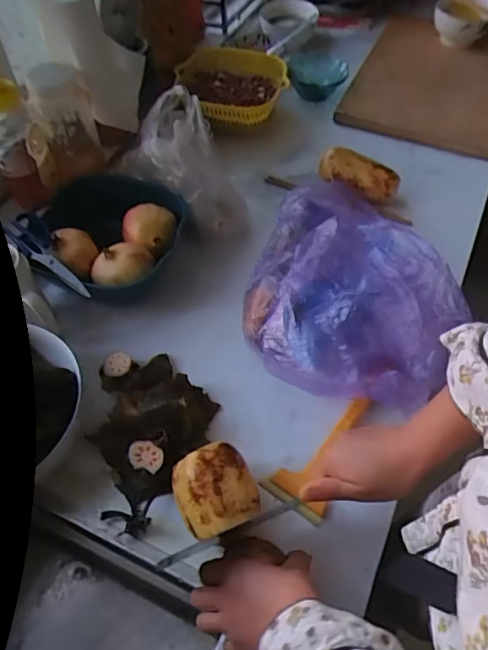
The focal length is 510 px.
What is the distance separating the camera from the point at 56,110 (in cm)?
68.8

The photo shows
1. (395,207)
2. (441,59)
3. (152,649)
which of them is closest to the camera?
(152,649)

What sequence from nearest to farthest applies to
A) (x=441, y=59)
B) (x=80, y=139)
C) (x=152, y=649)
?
(x=152, y=649)
(x=80, y=139)
(x=441, y=59)

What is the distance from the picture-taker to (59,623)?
66.9 cm

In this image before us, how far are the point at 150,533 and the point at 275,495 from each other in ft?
0.466

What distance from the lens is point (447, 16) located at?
99.1 cm

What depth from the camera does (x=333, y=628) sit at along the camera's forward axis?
0.349 metres

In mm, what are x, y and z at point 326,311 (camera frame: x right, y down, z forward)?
(90, -15, 559)

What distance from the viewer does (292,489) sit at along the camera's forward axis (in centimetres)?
56.2

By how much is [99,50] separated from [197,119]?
0.170m

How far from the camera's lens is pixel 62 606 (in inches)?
26.82

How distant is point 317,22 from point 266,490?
3.114 feet

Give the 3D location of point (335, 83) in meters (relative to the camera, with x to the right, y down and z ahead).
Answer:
(0.163, -0.430, 0.907)

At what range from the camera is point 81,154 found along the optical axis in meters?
0.748

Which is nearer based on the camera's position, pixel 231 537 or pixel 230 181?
pixel 231 537

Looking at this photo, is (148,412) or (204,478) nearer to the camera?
(204,478)

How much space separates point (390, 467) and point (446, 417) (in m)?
0.067

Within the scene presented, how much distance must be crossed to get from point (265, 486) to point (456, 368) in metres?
0.271

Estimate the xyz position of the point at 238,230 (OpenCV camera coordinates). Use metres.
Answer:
(-0.008, -0.140, 0.757)

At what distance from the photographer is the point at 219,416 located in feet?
2.046

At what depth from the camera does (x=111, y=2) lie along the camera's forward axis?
70.9 centimetres

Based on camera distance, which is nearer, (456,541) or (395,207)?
(456,541)

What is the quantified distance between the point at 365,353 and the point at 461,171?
433mm
